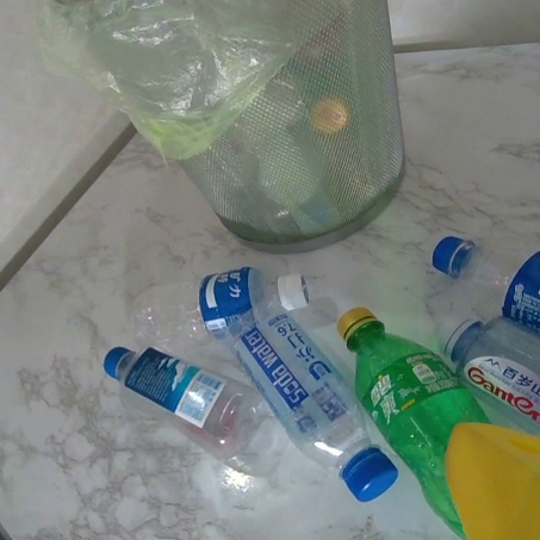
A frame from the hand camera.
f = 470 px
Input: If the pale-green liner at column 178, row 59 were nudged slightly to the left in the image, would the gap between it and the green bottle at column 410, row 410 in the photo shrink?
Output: no
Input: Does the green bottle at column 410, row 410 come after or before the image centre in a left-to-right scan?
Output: after
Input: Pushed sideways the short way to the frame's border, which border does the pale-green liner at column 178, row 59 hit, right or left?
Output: left
